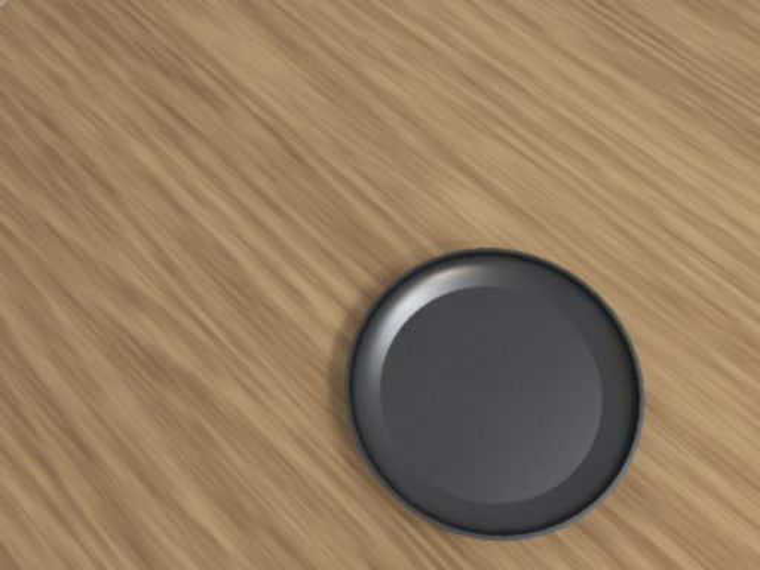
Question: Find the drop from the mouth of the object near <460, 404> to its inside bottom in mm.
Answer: 13mm

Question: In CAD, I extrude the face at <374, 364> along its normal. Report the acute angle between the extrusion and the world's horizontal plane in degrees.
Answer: 68 deg

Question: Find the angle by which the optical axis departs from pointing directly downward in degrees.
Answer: 22 deg

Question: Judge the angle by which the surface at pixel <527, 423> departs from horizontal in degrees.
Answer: 0 deg

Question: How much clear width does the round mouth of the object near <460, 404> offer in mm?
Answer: 143mm

